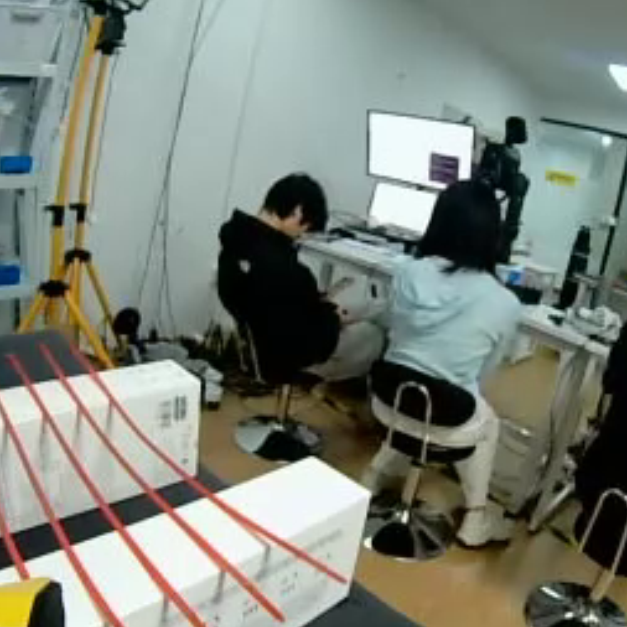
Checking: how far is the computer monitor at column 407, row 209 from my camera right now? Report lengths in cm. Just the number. 260.5
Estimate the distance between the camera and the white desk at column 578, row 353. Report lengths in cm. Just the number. 168.8
